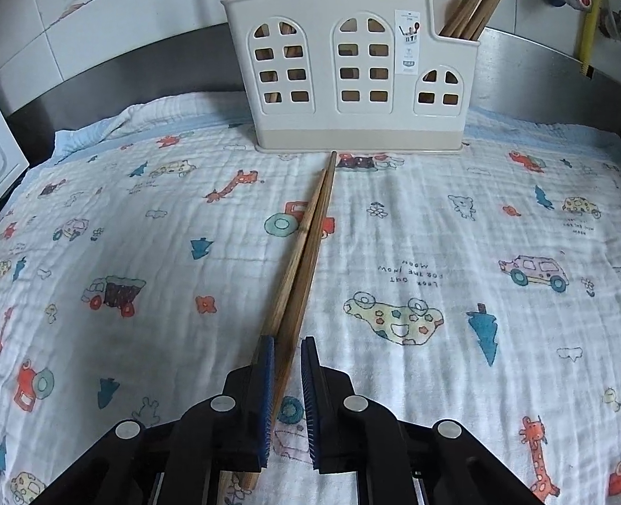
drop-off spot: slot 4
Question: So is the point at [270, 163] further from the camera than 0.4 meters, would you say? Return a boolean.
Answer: False

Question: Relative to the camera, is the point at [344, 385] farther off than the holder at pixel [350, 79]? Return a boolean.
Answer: False

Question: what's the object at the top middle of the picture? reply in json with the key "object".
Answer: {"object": "white plastic holder"}

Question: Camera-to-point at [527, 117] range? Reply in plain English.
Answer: 0.308 meters from the camera.

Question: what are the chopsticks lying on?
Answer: they're lying on the printed white cloth.

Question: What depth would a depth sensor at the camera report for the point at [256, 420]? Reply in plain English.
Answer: Maybe 0.071 meters.

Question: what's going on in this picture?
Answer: a black gripper is reaching toward a pair of wooden chopsticks lying on a white cloth printed with cars, trees and animals, with a pale plastic holder behind them.

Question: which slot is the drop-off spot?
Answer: slot 4

